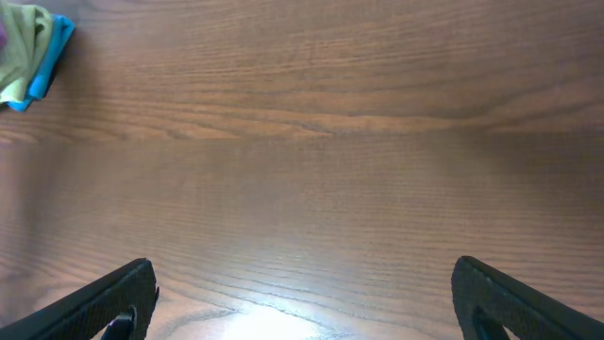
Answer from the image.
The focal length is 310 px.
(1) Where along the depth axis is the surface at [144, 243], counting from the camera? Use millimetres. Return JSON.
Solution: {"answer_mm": 354}
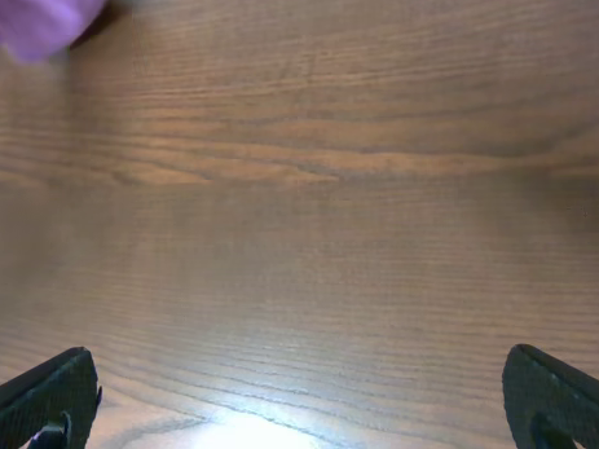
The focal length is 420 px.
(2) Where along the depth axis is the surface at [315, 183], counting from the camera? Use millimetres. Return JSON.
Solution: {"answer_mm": 319}
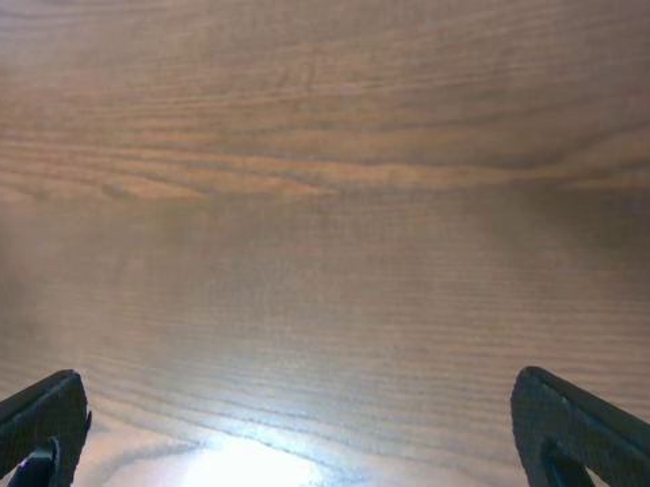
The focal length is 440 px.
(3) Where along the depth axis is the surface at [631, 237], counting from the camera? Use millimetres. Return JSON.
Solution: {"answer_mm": 264}
